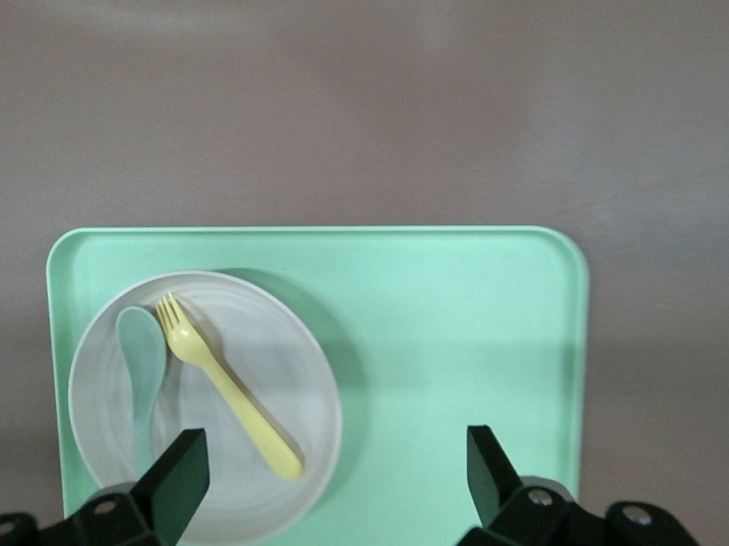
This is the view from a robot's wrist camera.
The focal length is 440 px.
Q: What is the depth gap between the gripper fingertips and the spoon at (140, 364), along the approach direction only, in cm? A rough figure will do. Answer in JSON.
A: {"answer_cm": 15}
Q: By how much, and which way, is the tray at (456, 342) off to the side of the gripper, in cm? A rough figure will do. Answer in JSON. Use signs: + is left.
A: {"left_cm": -7}
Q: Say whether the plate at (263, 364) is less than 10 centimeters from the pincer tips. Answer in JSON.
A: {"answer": false}
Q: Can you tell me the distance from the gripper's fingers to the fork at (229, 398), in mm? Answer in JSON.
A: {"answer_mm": 177}
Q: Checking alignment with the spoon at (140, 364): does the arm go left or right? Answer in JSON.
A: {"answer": "left"}
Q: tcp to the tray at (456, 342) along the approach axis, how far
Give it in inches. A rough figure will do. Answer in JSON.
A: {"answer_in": 5}
